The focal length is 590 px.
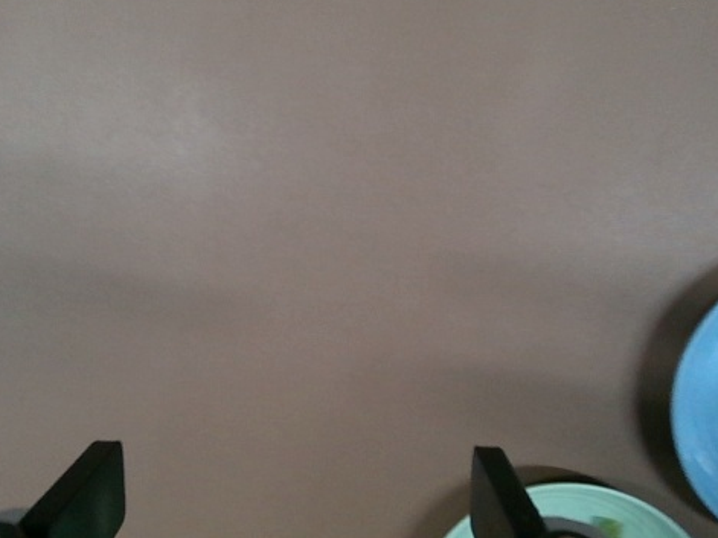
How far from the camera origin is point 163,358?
415 millimetres

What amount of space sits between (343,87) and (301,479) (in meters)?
0.274

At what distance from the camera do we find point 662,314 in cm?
40.2

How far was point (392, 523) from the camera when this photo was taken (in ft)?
1.388

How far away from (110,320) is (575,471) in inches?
13.43

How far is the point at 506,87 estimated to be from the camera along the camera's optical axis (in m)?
0.389

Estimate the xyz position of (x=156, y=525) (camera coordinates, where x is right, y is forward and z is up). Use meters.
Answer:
(-0.148, 0.428, -0.187)

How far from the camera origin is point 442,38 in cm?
38.7

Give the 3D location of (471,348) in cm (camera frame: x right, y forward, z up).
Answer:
(7.7, 40.8, -5.4)

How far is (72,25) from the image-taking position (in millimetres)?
392

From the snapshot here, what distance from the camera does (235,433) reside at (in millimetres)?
419

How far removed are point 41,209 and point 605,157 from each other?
1.274 ft

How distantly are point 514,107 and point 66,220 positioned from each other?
31.8cm

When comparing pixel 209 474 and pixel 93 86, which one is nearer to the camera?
pixel 93 86

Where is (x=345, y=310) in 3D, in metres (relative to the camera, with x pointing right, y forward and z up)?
(-0.010, 0.408, -0.028)

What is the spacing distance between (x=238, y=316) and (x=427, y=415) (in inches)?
5.83

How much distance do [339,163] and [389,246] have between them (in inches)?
2.57

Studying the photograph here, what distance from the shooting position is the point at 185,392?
41.7cm

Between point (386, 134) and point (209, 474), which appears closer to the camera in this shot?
point (386, 134)

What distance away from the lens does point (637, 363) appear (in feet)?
1.331
